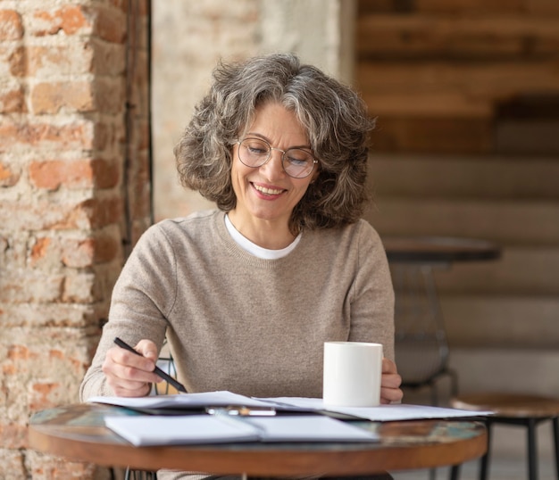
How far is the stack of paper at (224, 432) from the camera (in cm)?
218.9
